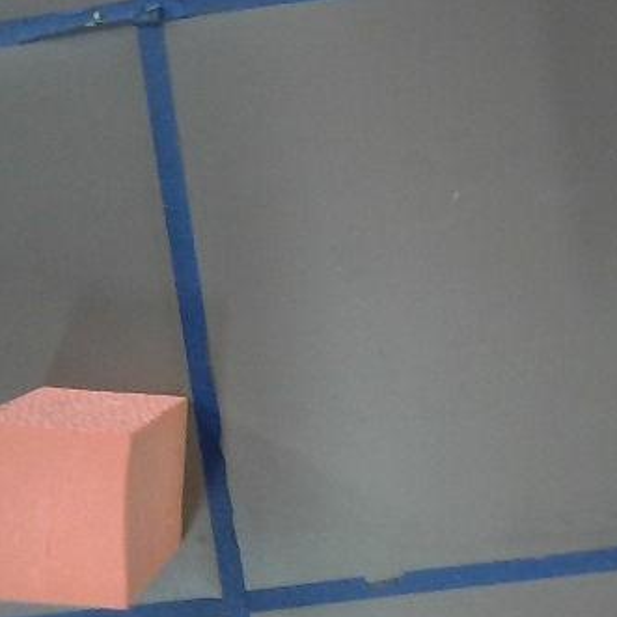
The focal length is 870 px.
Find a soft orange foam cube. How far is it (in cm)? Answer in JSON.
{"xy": [73, 472], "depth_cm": 28.5}
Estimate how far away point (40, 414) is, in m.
0.301
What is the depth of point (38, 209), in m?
0.333
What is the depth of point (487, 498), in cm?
34.6
